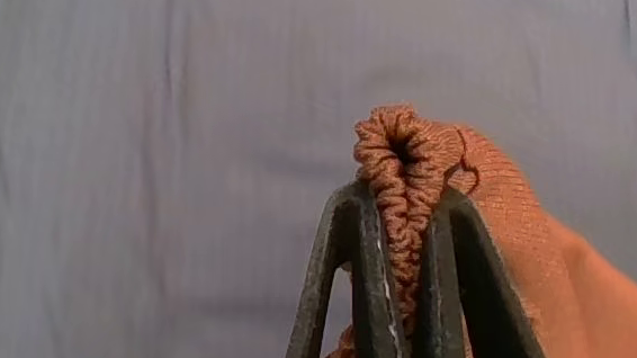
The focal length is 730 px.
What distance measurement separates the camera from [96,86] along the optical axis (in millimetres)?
302

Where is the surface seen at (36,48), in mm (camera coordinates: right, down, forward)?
(-113, -52, 297)

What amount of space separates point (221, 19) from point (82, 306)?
5.48 inches

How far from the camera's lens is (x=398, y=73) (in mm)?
356

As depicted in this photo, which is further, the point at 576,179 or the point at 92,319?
the point at 576,179

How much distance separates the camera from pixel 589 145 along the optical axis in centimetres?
38.6

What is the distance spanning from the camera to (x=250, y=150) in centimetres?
31.8

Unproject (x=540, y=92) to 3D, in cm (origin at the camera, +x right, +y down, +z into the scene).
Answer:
(11.6, -4.5, 38.4)

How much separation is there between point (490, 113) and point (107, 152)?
0.186m

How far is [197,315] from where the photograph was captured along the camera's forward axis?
29.0 centimetres

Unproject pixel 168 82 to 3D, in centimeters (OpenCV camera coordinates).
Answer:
(-6.4, -4.0, 31.4)

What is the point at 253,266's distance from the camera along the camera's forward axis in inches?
11.99

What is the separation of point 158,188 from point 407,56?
0.459 feet

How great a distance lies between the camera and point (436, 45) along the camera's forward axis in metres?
0.369

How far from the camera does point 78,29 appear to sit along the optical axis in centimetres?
30.6

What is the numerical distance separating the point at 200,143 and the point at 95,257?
0.212 ft

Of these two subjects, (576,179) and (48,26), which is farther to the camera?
(576,179)

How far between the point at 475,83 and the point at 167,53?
153 millimetres

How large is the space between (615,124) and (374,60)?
0.144 metres

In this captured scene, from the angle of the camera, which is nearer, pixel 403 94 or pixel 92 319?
pixel 92 319

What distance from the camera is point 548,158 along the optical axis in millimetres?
372
